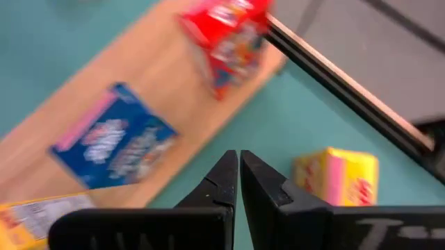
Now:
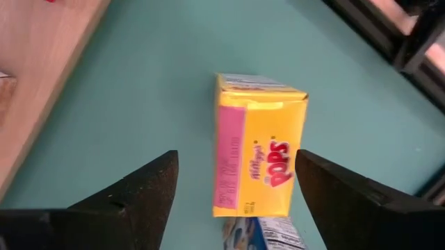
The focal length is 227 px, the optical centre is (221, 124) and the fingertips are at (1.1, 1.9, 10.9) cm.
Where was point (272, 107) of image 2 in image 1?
[357, 160]
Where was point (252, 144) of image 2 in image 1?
[348, 181]
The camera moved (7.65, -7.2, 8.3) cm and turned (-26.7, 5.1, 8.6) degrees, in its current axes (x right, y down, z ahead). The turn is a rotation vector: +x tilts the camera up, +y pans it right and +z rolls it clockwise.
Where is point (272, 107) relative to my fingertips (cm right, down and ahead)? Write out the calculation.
In image 1: (357, 160)
Lens distortion: small
With the camera's turn undone = (357, 160) rotated by (26.7, -5.1, -8.6) degrees = (333, 33)
Shift in y = 33 − 107 = -74 px
Pixels from centre = 33 − 124 = -91 px
Depth = (focal length × move down − pixels from centre × move ahead) ÷ shift = (227 × (-7.2) − (-91) × 8.3) ÷ (-74) = (-1634.4 − (-755.3)) ÷ (-74) = -879.1 ÷ (-74) = 11.9 cm
Right of the camera = (x − centre x) × depth ÷ focal length = (272 − 221) × 11.9 ÷ 227 = 2.7 cm
Down from the camera = (y − centre y) × depth ÷ focal length = (107 − 124) × 11.9 ÷ 227 = -0.9 cm
Offset = (right, down, depth) − fingertips = (2.7, -0.9, 11.9) − (1.1, 1.9, 10.9) = (1.6, -2.8, 1.0) cm
Would closing now pinch that exact spot? no
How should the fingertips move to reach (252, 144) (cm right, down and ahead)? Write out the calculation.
In image 1: (348, 181)
Lens distortion: small
With the camera's turn undone = (348, 181) rotated by (26.7, -5.1, -8.6) degrees = (323, 56)
Shift in y = 56 − 144 = -88 px
Pixels from centre = 56 − 124 = -68 px
Depth = (focal length × move down − pixels from centre × move ahead) ÷ shift = (227 × (-7.2) − (-68) × 8.3) ÷ (-88) = (-1634.4 − (-564.4)) ÷ (-88) = -1070 ÷ (-88) = 12.2 cm
Right of the camera = (x − centre x) × depth ÷ focal length = (252 − 221) × 12.2 ÷ 227 = 1.7 cm
Down from the camera = (y − centre y) × depth ÷ focal length = (144 − 124) × 12.2 ÷ 227 = 1.1 cm
Offset = (right, down, depth) − fingertips = (1.7, 1.1, 12.2) − (1.1, 1.9, 10.9) = (0.6, -0.8, 1.3) cm
Would closing now pinch that exact spot? maybe
